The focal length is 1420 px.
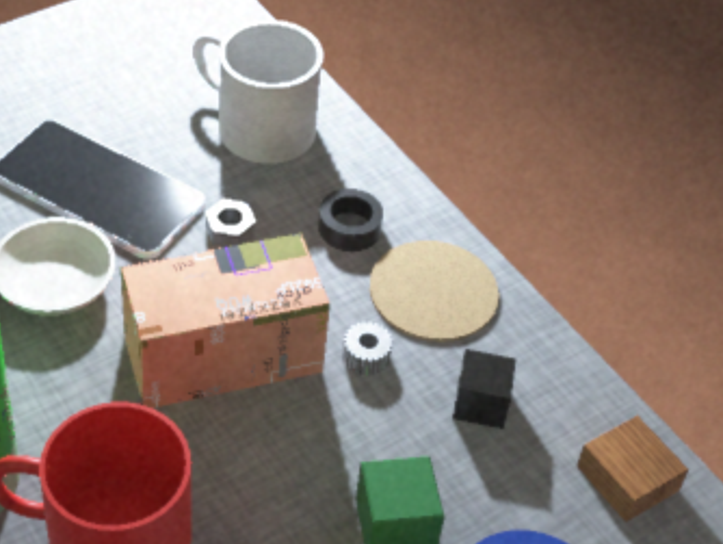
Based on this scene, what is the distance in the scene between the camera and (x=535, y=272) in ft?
6.924

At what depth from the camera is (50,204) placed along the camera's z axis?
1057 millimetres

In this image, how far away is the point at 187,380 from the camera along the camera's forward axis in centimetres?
94.1

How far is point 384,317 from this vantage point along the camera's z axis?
1.019 m

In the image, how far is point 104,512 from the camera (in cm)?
89.2

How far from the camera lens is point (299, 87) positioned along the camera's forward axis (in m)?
1.066

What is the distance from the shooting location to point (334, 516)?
2.987 ft
